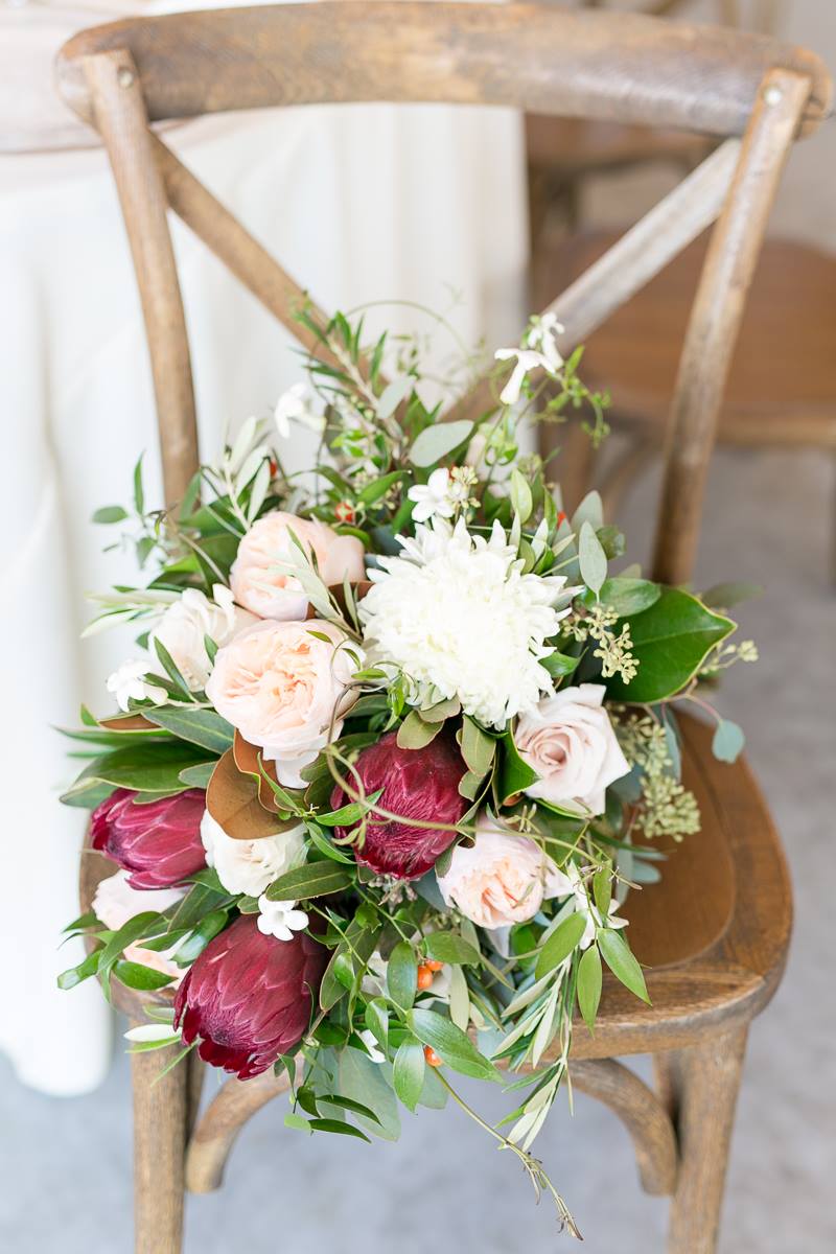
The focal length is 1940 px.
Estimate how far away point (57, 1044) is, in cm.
166.4
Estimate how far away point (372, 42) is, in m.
1.375
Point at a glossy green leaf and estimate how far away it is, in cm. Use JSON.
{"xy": [670, 646], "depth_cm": 119.4}
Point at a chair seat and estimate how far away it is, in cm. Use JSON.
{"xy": [672, 918], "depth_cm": 131.1}
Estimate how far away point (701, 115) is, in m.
1.367
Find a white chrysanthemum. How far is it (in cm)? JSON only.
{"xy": [463, 620], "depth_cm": 107.5}
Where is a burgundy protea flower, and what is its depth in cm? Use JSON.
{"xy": [250, 997], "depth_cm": 109.7}
